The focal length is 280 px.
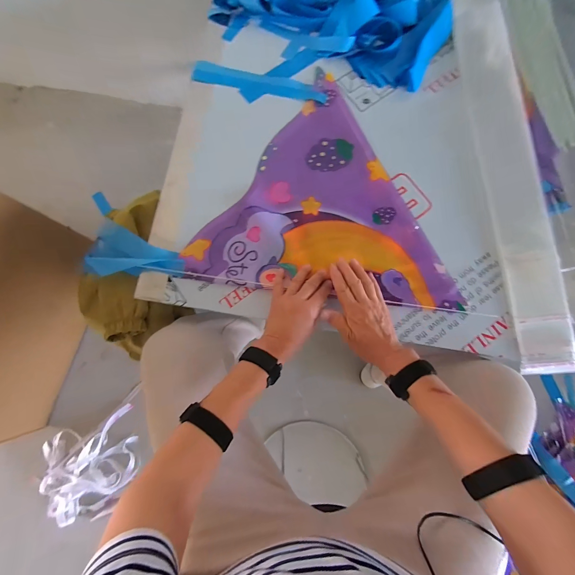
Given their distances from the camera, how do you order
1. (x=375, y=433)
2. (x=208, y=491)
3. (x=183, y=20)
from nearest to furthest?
1. (x=208, y=491)
2. (x=375, y=433)
3. (x=183, y=20)

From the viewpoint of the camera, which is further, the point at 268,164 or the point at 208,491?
the point at 268,164

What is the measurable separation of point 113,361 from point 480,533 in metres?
1.012

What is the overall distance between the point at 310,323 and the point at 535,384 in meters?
0.862

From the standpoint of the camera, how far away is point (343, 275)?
457 millimetres

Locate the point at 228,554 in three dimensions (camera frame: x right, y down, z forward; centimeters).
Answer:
(-7.7, 34.9, 36.7)

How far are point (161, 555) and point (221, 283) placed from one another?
1.171 feet

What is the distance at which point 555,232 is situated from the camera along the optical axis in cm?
51.6

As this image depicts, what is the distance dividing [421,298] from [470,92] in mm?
421

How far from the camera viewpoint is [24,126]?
117.5 cm

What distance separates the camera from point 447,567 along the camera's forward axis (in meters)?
0.342

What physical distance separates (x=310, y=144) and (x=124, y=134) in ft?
4.512

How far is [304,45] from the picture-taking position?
58.0 centimetres

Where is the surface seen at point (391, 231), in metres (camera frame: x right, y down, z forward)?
(0.193, -0.104, 0.518)

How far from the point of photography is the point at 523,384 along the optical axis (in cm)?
44.0

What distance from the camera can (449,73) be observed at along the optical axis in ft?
1.875

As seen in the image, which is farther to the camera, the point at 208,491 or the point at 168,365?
the point at 168,365

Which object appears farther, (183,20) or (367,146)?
(183,20)

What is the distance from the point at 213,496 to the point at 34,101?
1631 millimetres

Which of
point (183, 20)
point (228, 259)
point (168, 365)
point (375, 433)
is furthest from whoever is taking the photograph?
point (183, 20)

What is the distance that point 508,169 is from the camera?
1.670 ft

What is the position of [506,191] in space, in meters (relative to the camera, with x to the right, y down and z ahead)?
(0.394, -0.174, 0.504)

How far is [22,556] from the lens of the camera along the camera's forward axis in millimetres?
894
